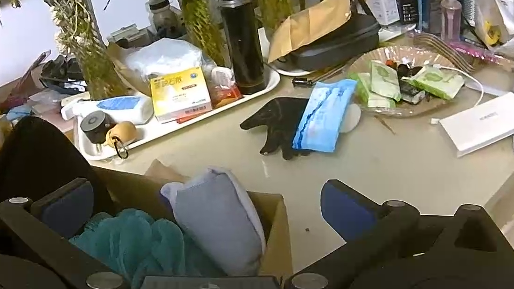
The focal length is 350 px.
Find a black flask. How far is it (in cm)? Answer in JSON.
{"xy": [242, 35], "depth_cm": 64.9}
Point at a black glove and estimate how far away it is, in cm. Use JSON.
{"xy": [276, 121], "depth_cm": 58.1}
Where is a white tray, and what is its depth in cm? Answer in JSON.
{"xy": [152, 130], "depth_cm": 66.2}
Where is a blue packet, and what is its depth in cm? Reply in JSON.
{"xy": [323, 117], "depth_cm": 51.0}
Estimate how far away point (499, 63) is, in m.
0.52
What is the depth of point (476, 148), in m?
0.40
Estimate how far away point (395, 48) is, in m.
0.67
